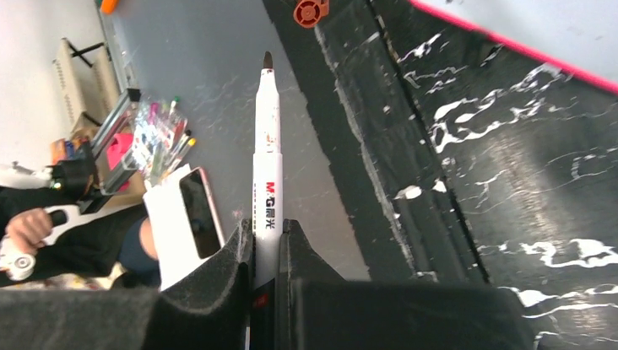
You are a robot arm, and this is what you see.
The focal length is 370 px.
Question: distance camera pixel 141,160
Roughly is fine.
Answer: Depth: 67 centimetres.

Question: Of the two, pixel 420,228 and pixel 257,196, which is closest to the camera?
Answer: That's pixel 257,196.

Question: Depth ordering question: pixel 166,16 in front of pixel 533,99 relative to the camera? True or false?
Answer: false

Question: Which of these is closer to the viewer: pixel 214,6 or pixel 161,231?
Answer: Pixel 214,6 is closer.

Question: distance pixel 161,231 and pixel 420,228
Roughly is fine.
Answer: Best guess: 52 centimetres.

